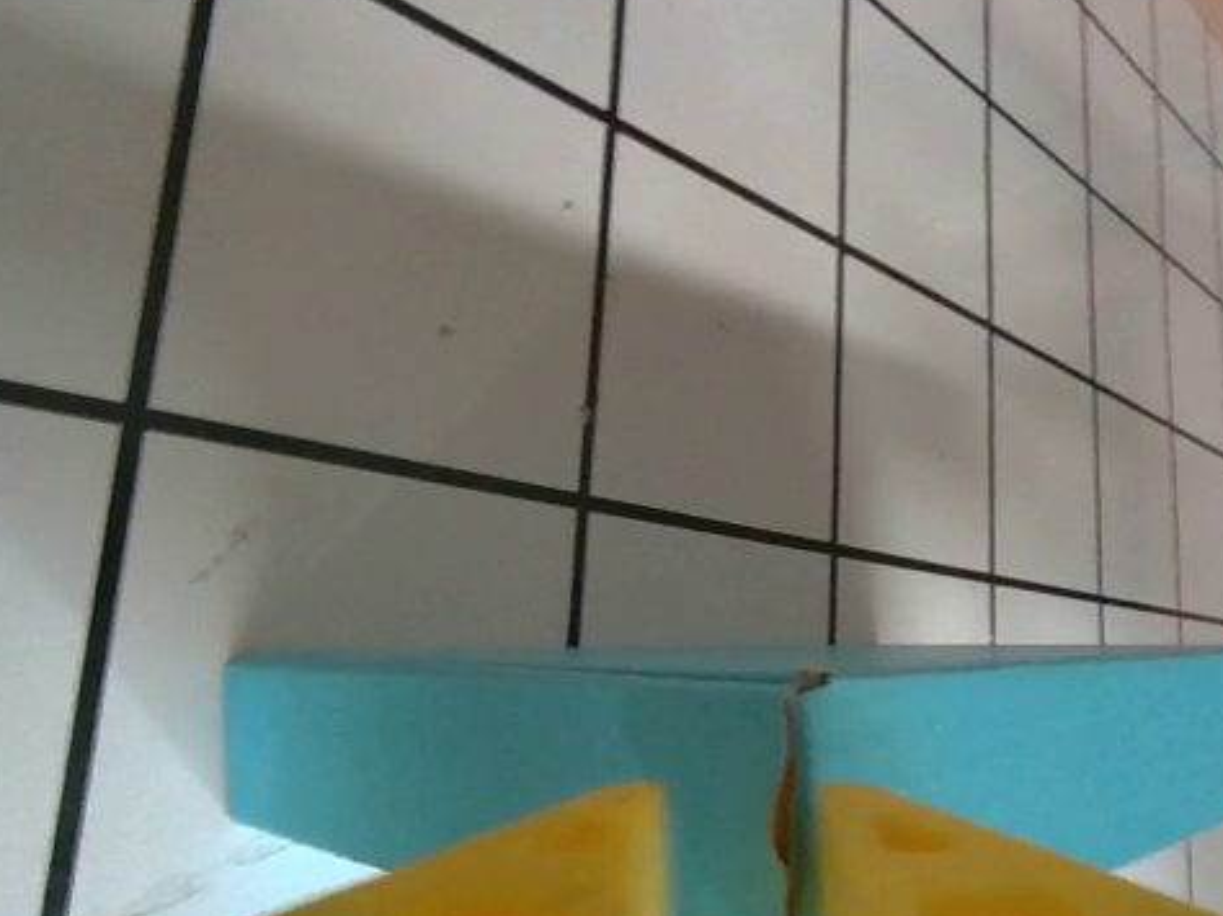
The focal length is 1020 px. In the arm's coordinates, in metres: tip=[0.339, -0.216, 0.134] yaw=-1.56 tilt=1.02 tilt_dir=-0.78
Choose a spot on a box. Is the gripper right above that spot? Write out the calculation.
Box: at (1035, 741)
Going straight down, the gripper lands at: (728, 833)
Gap right in the image: about 0.046 m
Gap up in the image: about 0.006 m
Image right, in the arm's axes = (cos(yaw), sin(yaw)) = (cos(-1.56), sin(-1.56)) = (0.011, -1.000)
Image up, in the arm's axes = (-sin(yaw), cos(yaw)) = (1.000, 0.011)
Move = gap right * image right + gap up * image up = 0.046 * (0.011, -1.000) + 0.006 * (1.000, 0.011) = (0.007, -0.046) m
Goal = tip + move = (0.339, -0.216) + (0.007, -0.046) = (0.346, -0.262) m
Distance to move = sqrt(0.007^2 + (-0.046)^2) = 0.047 m
Lined up (within 0.02 m)? 0.047 >= 0.02, so no
